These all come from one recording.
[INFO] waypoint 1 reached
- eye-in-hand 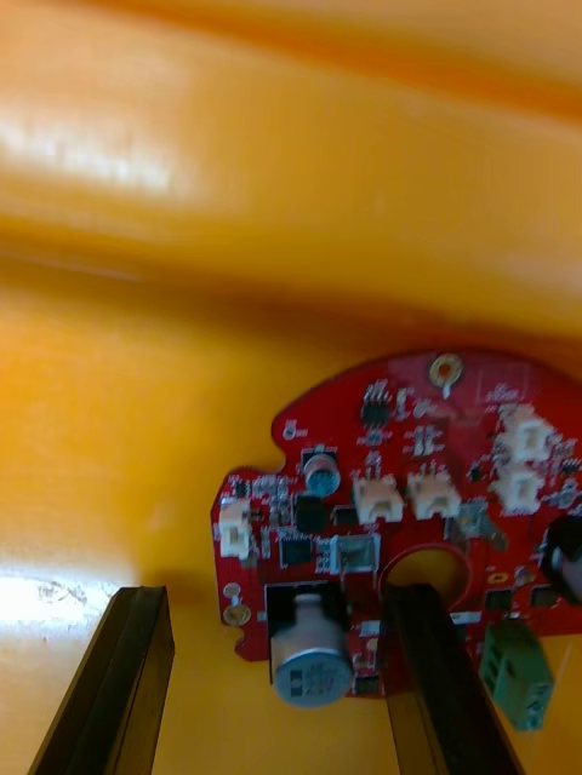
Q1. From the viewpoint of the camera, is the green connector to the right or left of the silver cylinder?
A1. right

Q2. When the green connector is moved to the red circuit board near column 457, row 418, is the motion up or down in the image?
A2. up

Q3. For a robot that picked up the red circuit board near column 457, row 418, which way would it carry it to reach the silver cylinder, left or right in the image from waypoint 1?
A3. left

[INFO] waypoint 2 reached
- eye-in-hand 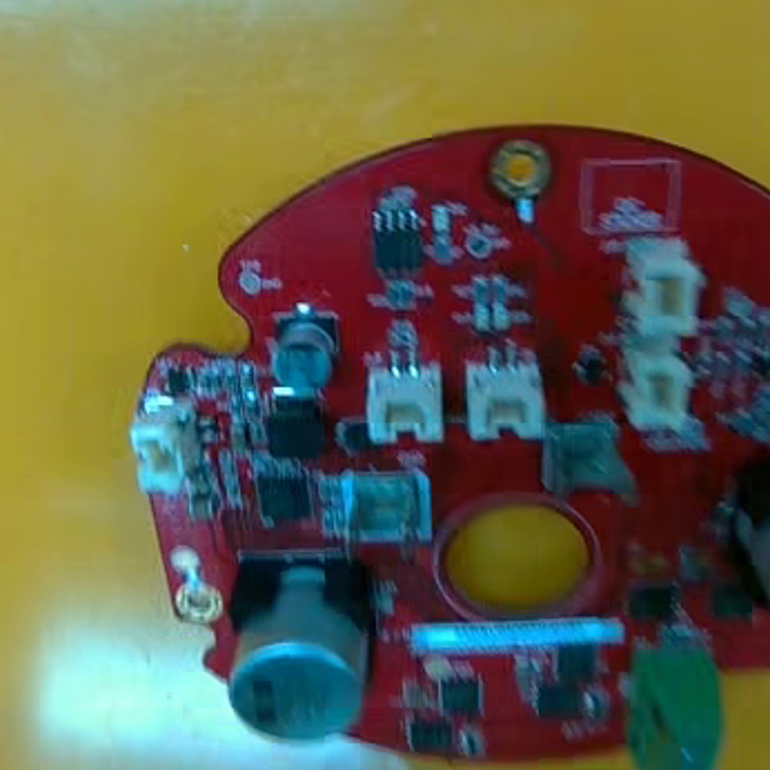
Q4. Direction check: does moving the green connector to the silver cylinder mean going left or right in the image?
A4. left

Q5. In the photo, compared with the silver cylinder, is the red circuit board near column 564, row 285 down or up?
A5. up

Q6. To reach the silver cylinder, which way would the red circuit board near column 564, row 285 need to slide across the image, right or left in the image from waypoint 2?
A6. left

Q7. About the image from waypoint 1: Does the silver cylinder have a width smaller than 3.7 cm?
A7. Yep

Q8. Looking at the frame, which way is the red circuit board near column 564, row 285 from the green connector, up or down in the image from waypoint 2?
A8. up

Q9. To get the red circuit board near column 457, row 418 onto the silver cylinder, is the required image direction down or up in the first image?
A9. down

